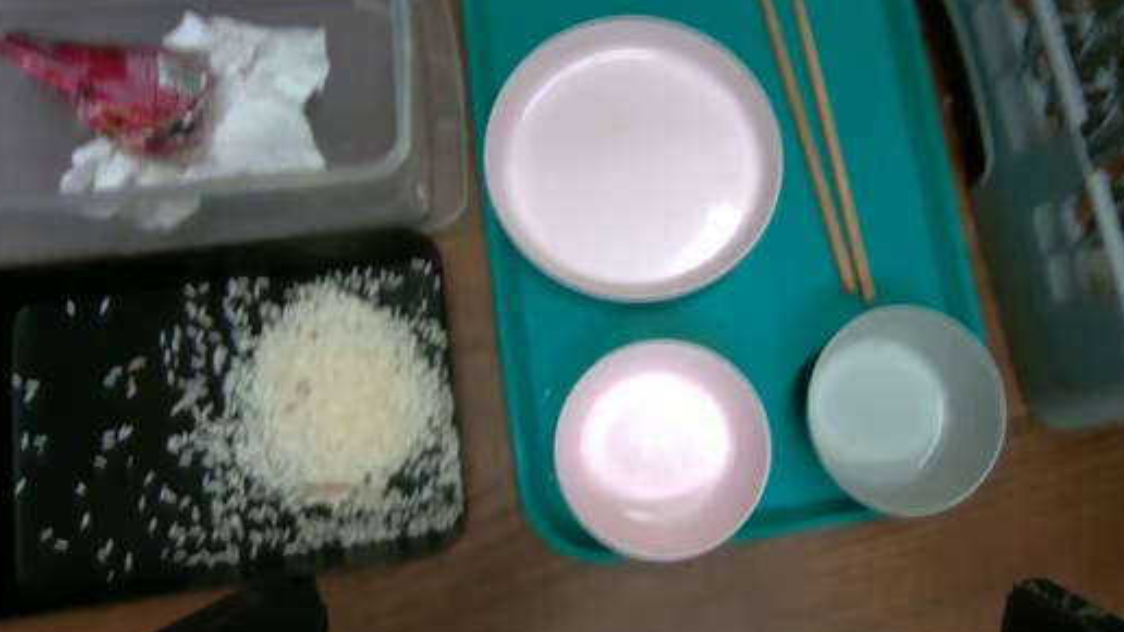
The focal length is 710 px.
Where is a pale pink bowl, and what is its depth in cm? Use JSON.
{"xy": [661, 445], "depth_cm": 43.4}
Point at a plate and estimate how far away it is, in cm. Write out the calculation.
Pixel: (632, 134)
Edge pixels: (492, 112), (773, 205)
Apparent size = √((773 − 492)² + (205 − 112)²) = 296 px
Real size ≈ 18.5 cm
Distance from the camera = focal length × real size / apparent size = 710 × 18.5 / 296 = 44.4 cm
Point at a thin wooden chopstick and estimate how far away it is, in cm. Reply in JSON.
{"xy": [831, 227], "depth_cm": 46.5}
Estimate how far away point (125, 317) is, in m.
0.418
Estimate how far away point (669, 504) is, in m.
0.429
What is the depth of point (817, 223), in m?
0.470
